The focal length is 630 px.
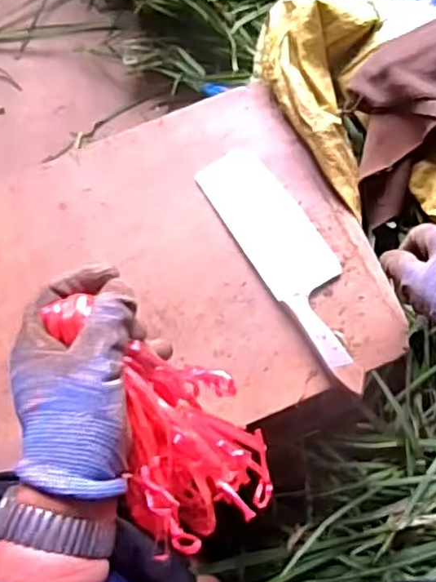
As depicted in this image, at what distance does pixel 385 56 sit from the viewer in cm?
65.4

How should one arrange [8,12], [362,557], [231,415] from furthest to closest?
[8,12], [362,557], [231,415]

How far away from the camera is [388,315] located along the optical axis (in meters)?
0.608

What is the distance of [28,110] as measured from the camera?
105.1cm

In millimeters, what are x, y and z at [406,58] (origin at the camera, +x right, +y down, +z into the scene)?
(198, -244, 633)

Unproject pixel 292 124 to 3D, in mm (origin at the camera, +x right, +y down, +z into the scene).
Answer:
(82, -181, 672)

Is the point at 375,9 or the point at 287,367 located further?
the point at 375,9

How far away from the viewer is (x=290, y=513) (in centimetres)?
73.9

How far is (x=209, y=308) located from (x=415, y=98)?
0.993 feet

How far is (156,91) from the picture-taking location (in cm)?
98.3

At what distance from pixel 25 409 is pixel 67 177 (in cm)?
39.5

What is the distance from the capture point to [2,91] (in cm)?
105.9

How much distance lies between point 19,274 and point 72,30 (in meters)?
0.569

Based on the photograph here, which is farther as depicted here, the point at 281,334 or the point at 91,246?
the point at 91,246

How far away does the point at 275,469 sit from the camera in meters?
0.765

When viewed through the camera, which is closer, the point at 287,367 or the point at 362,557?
the point at 287,367

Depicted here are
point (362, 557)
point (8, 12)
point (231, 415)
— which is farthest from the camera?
point (8, 12)

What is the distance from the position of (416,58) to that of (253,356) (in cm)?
35.0

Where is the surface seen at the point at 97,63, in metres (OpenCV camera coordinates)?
(-0.195, -0.377, 1.057)

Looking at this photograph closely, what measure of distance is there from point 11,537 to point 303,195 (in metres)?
0.431

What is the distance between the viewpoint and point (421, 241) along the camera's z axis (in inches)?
20.54

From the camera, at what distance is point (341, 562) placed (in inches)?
26.89

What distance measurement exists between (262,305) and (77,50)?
26.15 inches
